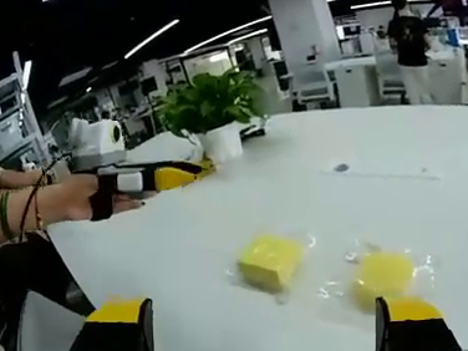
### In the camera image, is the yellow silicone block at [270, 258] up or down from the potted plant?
down

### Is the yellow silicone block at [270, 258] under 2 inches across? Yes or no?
no

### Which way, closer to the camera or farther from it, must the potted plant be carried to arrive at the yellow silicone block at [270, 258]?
closer

